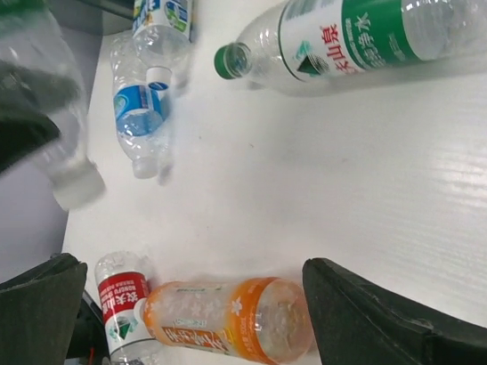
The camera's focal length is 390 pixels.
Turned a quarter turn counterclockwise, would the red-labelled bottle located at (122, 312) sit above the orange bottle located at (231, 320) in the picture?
no
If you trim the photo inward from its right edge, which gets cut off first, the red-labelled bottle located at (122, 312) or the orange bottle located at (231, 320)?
the orange bottle
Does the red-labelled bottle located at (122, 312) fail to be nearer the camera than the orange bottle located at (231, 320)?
yes
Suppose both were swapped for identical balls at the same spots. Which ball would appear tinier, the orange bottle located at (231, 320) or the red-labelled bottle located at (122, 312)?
the red-labelled bottle
